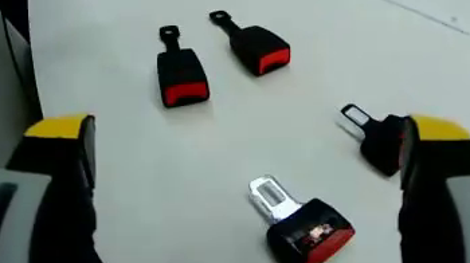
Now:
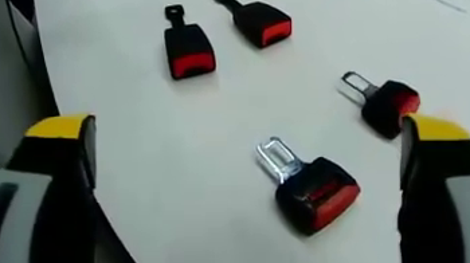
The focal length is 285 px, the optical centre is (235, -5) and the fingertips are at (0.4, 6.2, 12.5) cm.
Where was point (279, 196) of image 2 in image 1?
[271, 236]
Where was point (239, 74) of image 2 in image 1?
[235, 104]
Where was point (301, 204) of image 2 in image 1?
[293, 246]
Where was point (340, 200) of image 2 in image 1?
[333, 243]
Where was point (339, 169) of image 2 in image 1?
[333, 212]
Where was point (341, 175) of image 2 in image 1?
[336, 218]
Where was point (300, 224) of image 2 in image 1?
out of view
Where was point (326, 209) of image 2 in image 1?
[319, 251]
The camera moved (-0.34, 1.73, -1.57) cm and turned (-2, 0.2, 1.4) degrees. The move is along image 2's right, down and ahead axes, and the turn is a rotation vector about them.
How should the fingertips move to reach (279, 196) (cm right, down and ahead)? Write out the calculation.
Match in image 1: (271, 236)
Lens distortion: too large to triangulate
Depth by eye ≈ 15.9 cm
Right of the camera ≈ 3.0 cm
Down from the camera ≈ 13.9 cm
From the fingertips = (right, down, depth) - fingertips = (3.0, 13.9, 15.9) - (0.4, 6.2, 12.5) = (2.6, 7.7, 3.4) cm
Is that point where the fingertips would close? no
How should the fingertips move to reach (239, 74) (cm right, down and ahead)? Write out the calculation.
Match in image 1: (235, 104)
Lens distortion: too large to triangulate
Depth by eye ≈ 29.8 cm
Right of the camera ≈ 0.4 cm
Down from the camera ≈ 8.5 cm
From the fingertips = (right, down, depth) - fingertips = (0.4, 8.5, 29.8) - (0.4, 6.2, 12.5) = (0.0, 2.3, 17.3) cm
Is that point where the fingertips would close? no
